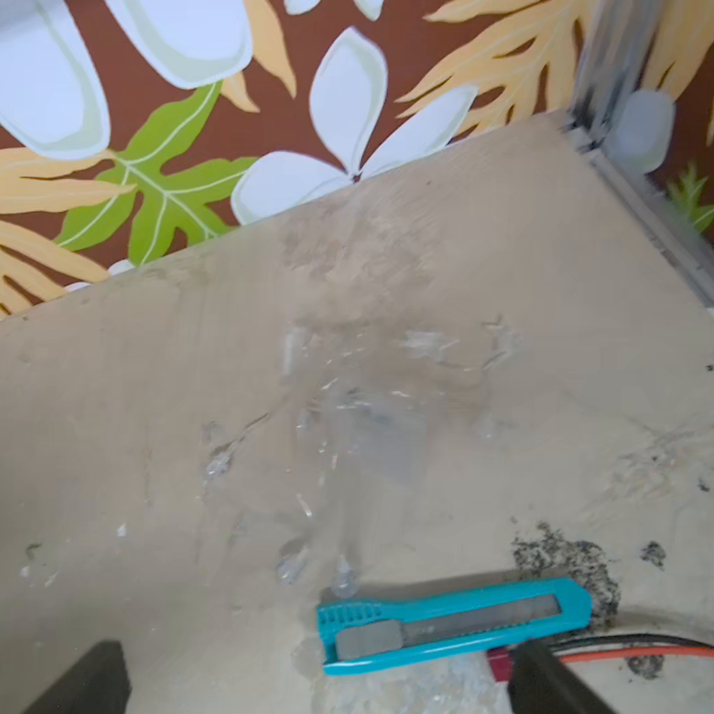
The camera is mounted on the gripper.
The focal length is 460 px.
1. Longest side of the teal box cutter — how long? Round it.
I'd put the teal box cutter at 14cm.
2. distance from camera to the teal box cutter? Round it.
Around 24cm.
